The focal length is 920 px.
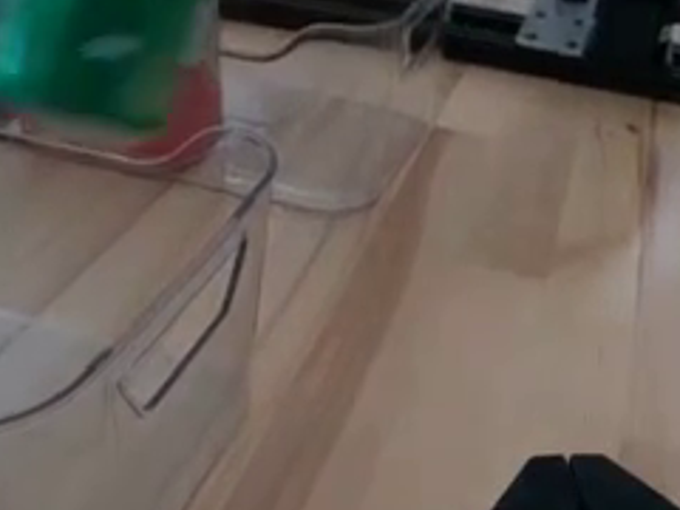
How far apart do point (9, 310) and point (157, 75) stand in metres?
0.18

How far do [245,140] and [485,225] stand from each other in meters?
0.16

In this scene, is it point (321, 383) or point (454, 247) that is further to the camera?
point (454, 247)

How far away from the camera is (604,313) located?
438mm

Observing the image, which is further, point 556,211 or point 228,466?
point 556,211

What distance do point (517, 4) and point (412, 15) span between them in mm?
351

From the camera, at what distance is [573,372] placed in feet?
1.31

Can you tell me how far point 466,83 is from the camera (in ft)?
2.19

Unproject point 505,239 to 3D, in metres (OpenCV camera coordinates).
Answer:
(0.090, -0.008, 0.492)

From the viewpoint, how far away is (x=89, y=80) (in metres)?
0.27

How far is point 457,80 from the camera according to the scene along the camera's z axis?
0.67 meters

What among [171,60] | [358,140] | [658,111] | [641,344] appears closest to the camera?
[171,60]

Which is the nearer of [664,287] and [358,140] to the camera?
[664,287]

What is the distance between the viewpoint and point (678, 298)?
450 millimetres

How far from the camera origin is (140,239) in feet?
1.56

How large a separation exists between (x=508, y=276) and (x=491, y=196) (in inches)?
3.22

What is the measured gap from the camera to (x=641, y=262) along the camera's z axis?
18.82 inches

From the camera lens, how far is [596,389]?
1.279ft

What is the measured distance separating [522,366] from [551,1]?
1.466ft

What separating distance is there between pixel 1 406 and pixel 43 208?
0.15 m

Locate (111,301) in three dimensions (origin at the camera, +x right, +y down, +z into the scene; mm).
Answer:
(-101, 22, 431)

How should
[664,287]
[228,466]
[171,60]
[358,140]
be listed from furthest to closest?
[358,140]
[664,287]
[228,466]
[171,60]

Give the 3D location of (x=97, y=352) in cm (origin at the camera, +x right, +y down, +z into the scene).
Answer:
(-10.0, 4.2, 40.2)
